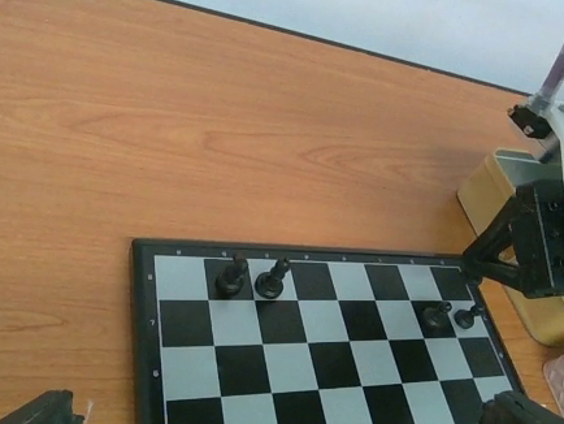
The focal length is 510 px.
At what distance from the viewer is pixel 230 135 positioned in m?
0.453

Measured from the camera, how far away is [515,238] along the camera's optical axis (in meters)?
0.302

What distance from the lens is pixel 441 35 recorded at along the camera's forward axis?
2.217ft

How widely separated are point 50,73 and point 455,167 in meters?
0.405

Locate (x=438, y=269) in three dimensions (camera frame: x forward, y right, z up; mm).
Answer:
(418, 129, -48)

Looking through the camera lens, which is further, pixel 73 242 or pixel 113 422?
pixel 73 242

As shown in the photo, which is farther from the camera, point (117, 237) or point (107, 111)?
point (107, 111)

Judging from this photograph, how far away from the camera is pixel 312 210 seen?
1.418 ft

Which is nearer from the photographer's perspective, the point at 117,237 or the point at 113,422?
the point at 113,422

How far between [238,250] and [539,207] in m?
0.192

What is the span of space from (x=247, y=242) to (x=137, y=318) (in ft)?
0.322

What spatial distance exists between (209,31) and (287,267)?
32.2 cm

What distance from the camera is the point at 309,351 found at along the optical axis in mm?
326

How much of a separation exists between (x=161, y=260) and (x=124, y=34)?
265mm

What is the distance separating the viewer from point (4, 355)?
10.74 inches

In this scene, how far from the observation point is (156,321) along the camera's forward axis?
0.301 meters

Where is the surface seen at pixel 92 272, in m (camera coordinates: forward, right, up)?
(0.324, -0.122, -0.039)

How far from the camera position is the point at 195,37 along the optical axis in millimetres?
527

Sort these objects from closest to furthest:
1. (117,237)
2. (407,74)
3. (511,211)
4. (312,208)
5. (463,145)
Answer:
(511,211) < (117,237) < (312,208) < (463,145) < (407,74)

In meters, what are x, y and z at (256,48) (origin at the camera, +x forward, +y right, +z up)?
(0.553, -0.027, 0.174)

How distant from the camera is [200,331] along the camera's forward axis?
308 mm

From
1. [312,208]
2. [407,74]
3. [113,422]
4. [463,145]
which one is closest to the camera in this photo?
[113,422]
